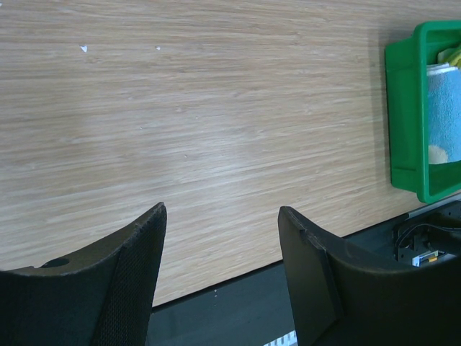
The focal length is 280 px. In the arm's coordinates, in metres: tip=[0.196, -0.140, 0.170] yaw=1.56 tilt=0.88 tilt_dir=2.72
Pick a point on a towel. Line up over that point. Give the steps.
Towel: pixel (444, 78)
Going straight down, the gripper lands at: (159, 179)
Offset right in the image ≈ 0.384 m
Offset up in the image ≈ 0.128 m
Image right, in the arm's axes = (cos(yaw), sin(yaw)) = (cos(1.56), sin(1.56)) = (0.011, 1.000)
Image up, in the arm's axes = (-sin(yaw), cos(yaw)) = (-1.000, 0.011)
Move = offset right × image right + offset up × image up = 0.384 × (0.011, 1.000) + 0.128 × (-1.000, 0.011) = (-0.124, 0.385) m
Target = tip + move = (0.196, -0.140) + (-0.124, 0.385) = (0.072, 0.245) m
Distance to move = √((-0.124)² + 0.385²) = 0.404 m
Lined up before the move (within 0.02 m)? 0.404 ≥ 0.02, so no
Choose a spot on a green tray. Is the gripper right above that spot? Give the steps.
Green tray: pixel (408, 55)
Going straight down, the gripper lands at: (159, 179)
Offset right in the image ≈ 0.325 m
Offset up in the image ≈ 0.156 m
Image right, in the arm's axes = (cos(yaw), sin(yaw)) = (cos(1.56), sin(1.56)) = (0.011, 1.000)
Image up, in the arm's axes = (-sin(yaw), cos(yaw)) = (-1.000, 0.011)
Move = offset right × image right + offset up × image up = 0.325 × (0.011, 1.000) + 0.156 × (-1.000, 0.011) = (-0.152, 0.327) m
Target = tip + move = (0.196, -0.140) + (-0.152, 0.327) = (0.044, 0.187) m
Distance to move = √((-0.152)² + 0.327²) = 0.361 m
Lined up (within 0.02 m)? 0.361 ≥ 0.02, so no
